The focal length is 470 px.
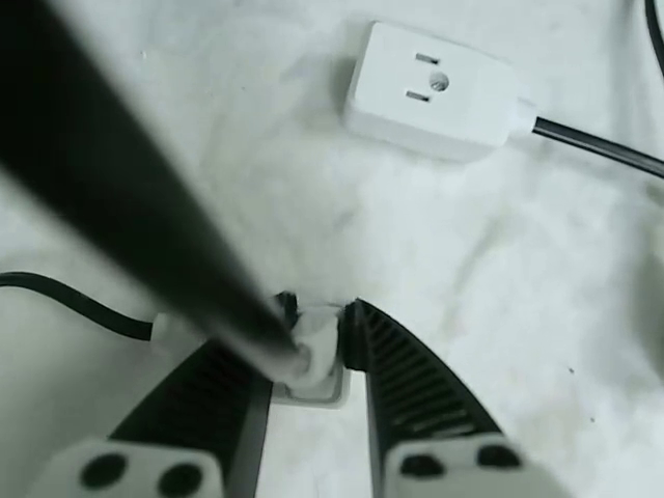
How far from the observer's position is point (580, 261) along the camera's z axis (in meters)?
0.15

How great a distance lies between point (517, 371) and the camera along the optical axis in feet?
0.49

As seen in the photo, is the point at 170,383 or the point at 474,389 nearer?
the point at 170,383

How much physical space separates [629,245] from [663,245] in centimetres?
1.2

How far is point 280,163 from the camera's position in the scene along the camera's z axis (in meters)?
0.16

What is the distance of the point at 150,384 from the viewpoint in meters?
0.15

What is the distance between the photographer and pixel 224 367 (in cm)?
10.2

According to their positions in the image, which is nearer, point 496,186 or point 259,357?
point 259,357

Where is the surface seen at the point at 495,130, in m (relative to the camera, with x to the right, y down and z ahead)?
(0.051, -0.034, 0.141)

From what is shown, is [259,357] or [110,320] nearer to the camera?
[259,357]

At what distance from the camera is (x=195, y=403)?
3.55 inches

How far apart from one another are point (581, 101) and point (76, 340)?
0.18 metres

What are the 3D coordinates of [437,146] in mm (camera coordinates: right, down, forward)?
(35, -30, 150)

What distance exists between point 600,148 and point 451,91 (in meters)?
0.05

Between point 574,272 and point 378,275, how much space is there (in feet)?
0.21

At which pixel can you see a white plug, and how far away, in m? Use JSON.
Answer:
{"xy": [320, 356], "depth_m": 0.120}

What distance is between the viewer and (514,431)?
147 millimetres

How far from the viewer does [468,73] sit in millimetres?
142
